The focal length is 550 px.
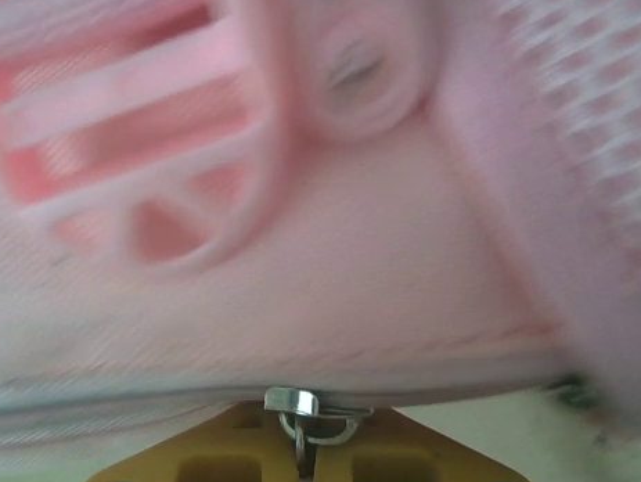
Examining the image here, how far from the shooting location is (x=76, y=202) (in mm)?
59

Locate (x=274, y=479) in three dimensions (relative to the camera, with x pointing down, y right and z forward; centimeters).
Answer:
(2.9, -0.5, 6.6)

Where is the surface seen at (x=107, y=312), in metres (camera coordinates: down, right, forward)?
(0.008, -0.025, 0.064)

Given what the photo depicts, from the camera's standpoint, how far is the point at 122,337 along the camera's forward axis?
6.5 cm

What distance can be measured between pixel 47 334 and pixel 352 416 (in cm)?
3.9

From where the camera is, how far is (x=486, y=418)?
175 mm

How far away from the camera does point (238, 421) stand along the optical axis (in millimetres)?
81

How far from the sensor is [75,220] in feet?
0.196

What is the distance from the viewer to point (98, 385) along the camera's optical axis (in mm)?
68

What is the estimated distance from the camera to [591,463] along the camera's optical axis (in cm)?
15.9

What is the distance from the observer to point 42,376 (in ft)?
0.223

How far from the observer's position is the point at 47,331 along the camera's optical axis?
65 millimetres

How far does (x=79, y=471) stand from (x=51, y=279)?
0.241m

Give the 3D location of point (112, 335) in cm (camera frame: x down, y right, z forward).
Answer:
(1.1, -2.5, 6.5)
